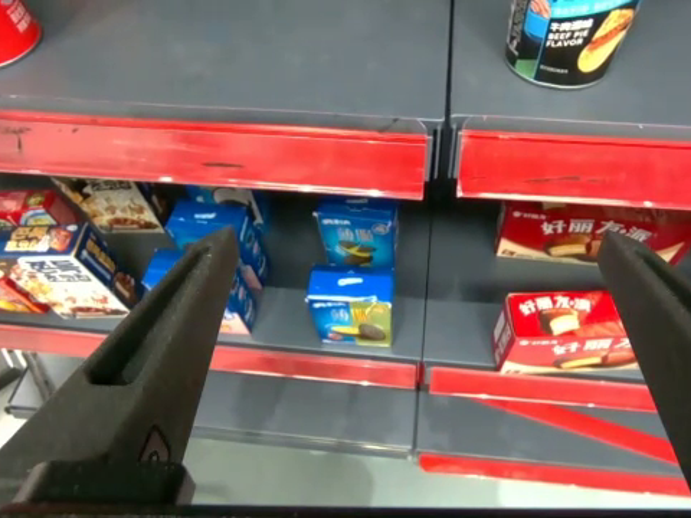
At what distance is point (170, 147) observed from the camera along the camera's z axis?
0.305 metres

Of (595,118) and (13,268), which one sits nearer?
(595,118)

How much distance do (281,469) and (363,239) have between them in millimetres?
705

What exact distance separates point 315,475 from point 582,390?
2.272 ft

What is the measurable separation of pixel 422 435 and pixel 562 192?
2.676ft

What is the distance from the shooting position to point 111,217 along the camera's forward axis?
2.517 ft

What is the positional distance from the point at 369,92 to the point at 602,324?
1.320ft

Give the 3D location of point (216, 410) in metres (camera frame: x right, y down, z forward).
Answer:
(-0.277, 0.330, 1.048)

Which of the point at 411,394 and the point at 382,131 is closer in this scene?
the point at 382,131

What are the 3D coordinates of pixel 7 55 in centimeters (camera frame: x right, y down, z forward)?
(-22.8, -13.9, 33.9)

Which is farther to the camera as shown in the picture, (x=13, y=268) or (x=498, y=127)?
(x=13, y=268)

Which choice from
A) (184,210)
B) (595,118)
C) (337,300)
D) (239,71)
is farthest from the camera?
(184,210)

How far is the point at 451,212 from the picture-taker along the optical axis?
772 millimetres

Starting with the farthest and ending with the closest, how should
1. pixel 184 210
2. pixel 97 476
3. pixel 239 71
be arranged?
pixel 184 210 → pixel 239 71 → pixel 97 476

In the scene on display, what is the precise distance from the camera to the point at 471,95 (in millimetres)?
279

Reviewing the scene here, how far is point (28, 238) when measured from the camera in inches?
24.00

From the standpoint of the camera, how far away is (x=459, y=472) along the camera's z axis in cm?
99.2

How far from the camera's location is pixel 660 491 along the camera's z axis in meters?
0.926

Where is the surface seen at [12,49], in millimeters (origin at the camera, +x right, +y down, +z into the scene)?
(-225, -143, 339)

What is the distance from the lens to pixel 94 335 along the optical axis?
0.712 metres

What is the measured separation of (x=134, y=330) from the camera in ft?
0.298

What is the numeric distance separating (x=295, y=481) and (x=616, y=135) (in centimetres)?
104.1

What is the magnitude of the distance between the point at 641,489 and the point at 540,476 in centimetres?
21.4
